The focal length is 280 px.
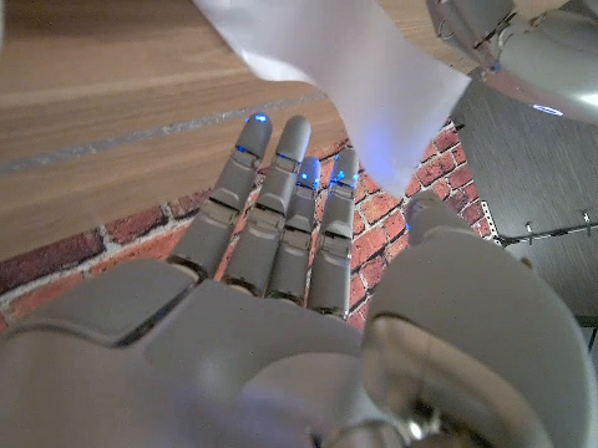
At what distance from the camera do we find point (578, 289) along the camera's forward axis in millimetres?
1664

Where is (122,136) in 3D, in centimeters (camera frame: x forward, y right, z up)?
(27.9, -16.5, 7.6)

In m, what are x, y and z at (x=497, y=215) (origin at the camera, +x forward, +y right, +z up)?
(1.913, 1.449, 0.054)

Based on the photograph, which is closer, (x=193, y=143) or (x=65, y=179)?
(x=65, y=179)

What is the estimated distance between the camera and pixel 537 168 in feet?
5.369

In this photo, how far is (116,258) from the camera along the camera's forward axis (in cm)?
48.9

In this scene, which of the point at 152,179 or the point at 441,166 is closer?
the point at 152,179

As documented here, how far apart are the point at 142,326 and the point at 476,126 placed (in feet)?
7.426

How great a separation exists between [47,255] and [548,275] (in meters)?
2.506

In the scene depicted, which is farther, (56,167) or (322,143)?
(322,143)

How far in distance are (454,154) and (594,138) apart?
1.113 meters

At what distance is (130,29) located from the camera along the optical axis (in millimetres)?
179

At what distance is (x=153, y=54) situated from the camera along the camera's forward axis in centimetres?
20.6

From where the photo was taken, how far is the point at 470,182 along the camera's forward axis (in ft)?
3.322

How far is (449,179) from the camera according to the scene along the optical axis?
0.977m

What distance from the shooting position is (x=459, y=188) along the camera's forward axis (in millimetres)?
986

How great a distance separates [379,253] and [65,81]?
0.692 metres
